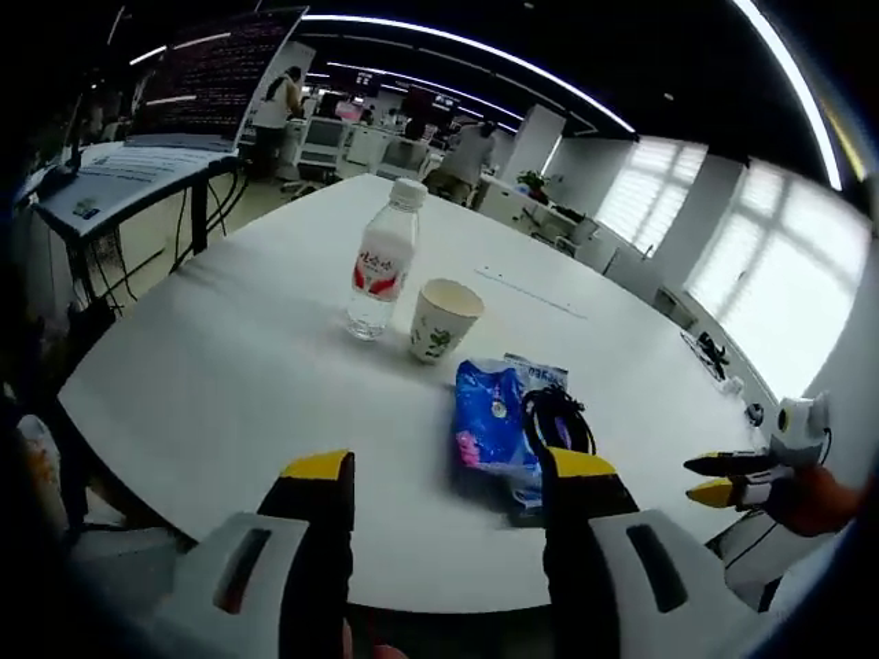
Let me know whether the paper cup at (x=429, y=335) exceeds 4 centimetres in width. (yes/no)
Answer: Yes.
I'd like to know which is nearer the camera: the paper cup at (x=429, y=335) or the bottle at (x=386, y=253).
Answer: The bottle.
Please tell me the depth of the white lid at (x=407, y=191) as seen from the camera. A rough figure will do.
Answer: 24 centimetres.
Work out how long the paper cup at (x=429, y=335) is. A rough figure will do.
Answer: 10 centimetres.
